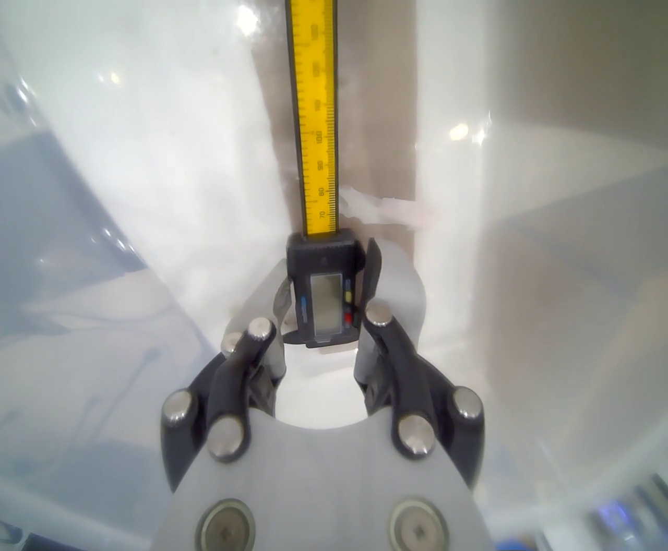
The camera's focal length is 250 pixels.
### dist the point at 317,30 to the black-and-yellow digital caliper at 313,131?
Around 29mm.

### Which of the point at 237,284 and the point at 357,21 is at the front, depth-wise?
I'd say the point at 357,21.

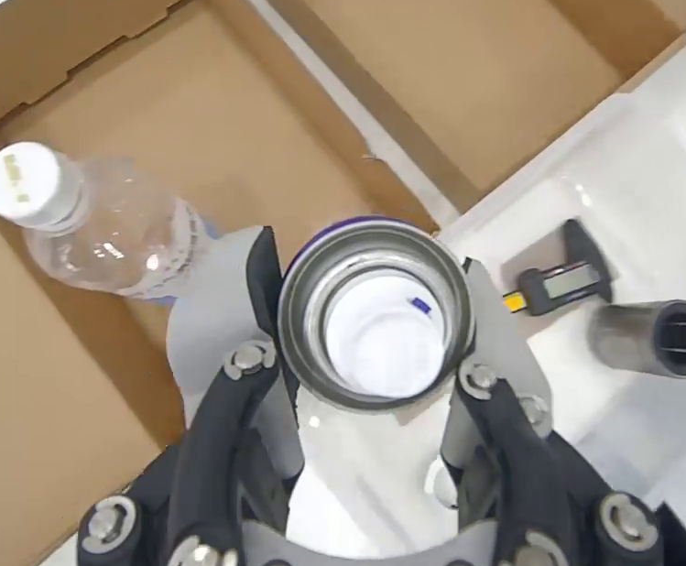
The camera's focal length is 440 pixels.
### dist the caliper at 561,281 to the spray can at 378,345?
Around 274mm.

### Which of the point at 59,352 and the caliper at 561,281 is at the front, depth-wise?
I'd say the point at 59,352.

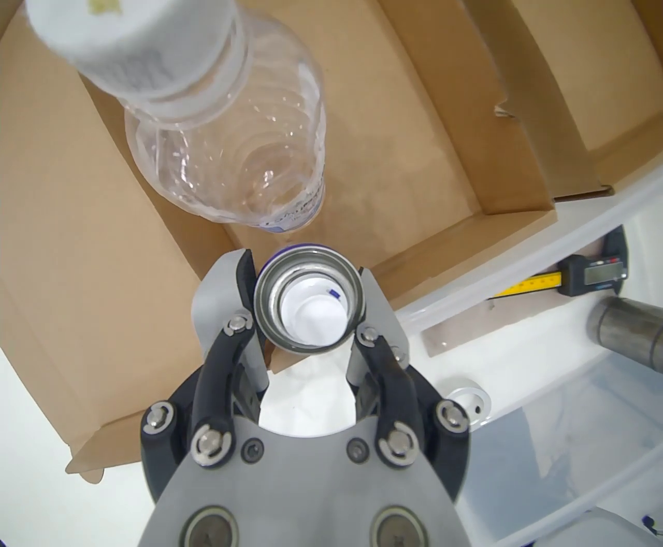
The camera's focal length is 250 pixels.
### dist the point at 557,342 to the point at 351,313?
Around 257mm.

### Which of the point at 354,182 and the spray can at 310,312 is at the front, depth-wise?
I'd say the spray can at 310,312.

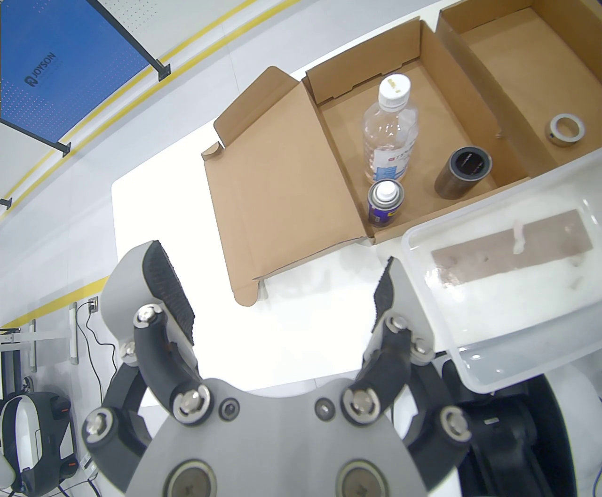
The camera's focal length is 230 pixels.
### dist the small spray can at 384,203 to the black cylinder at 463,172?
Around 137mm.

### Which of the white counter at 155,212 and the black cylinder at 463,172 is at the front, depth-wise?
I'd say the black cylinder.

